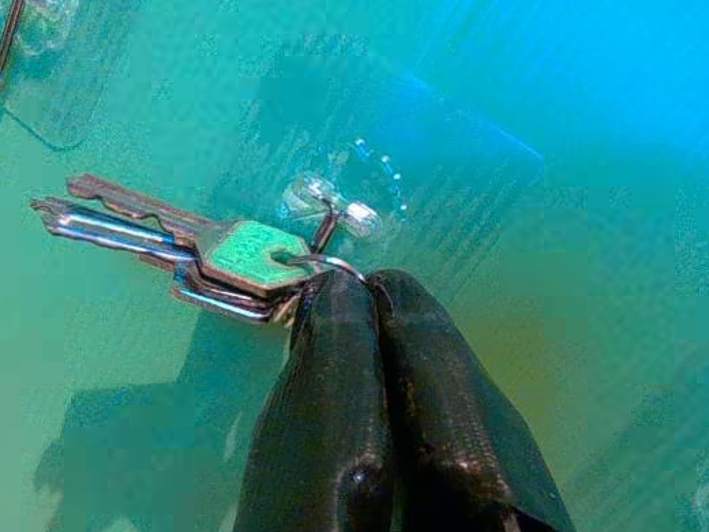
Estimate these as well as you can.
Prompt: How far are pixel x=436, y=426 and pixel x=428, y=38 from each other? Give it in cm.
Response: 6.8 cm

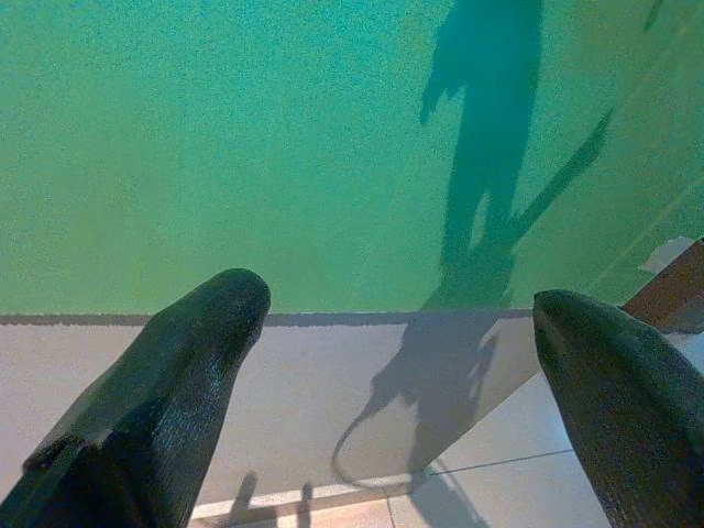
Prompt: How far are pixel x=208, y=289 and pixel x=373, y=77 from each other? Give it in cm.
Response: 15.6 cm

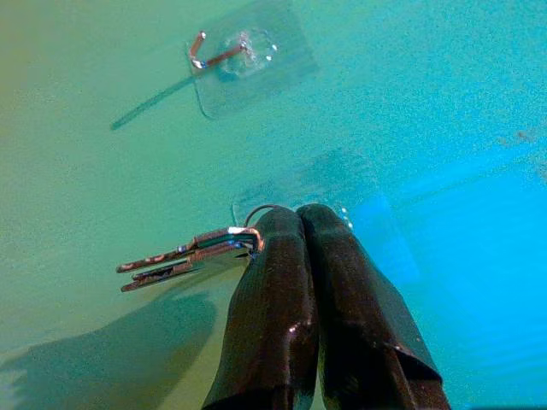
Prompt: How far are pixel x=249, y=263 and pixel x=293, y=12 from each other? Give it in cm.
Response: 14.5 cm

